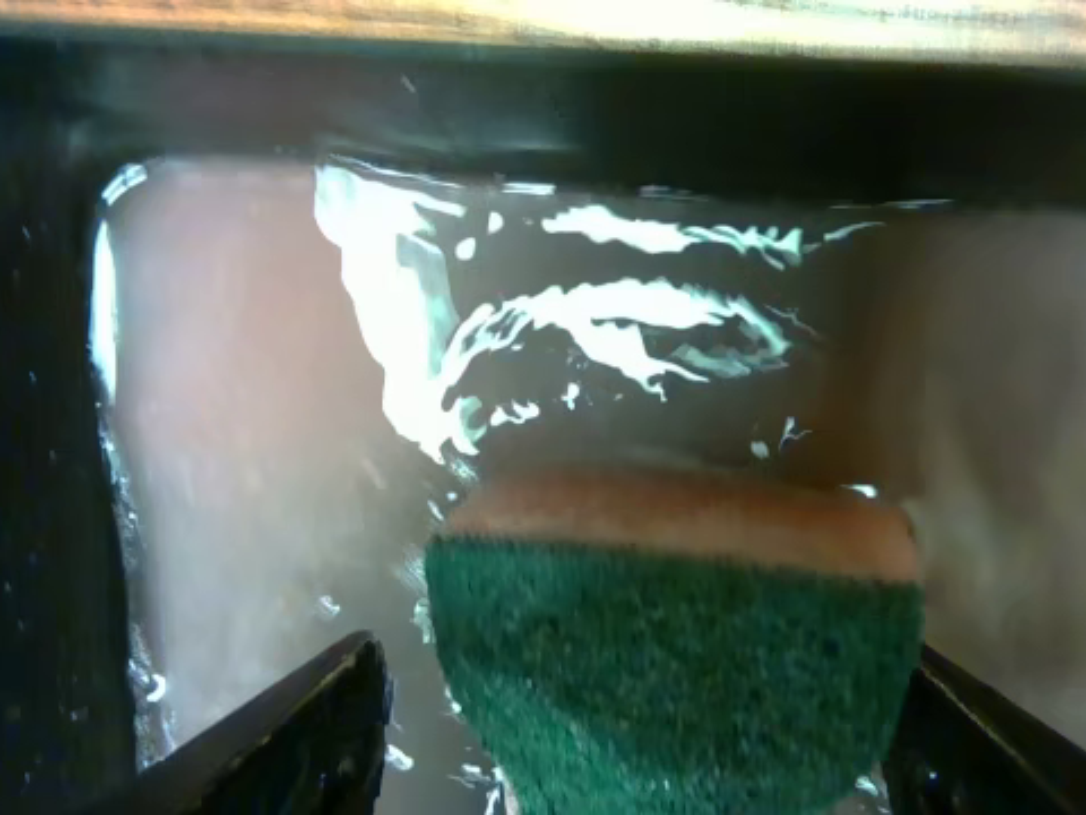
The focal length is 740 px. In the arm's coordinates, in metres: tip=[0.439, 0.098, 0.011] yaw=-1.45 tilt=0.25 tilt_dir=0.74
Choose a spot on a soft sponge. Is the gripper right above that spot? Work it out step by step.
Soft sponge: pixel (670, 657)
Spot straight below the gripper: (627, 674)
Error right in the image ≈ 0.006 m
Error up in the image ≈ 0.009 m
Image right, in the arm's axes = (cos(yaw), sin(yaw)) = (cos(-1.45), sin(-1.45)) = (0.121, -0.993)
Image up, in the arm's axes = (-sin(yaw), cos(yaw)) = (0.993, 0.121)
Move = error right * image right + error up * image up = 0.006 * (0.121, -0.993) + 0.009 * (0.993, 0.121) = (0.010, -0.005) m
Target = tip + move = (0.439, 0.098) + (0.010, -0.005) = (0.449, 0.093) m
Length of the move = sqrt(0.010^2 + (-0.005)^2) = 0.011 m
Lined up (within 0.02 m)? 0.011 < 0.02, so yes
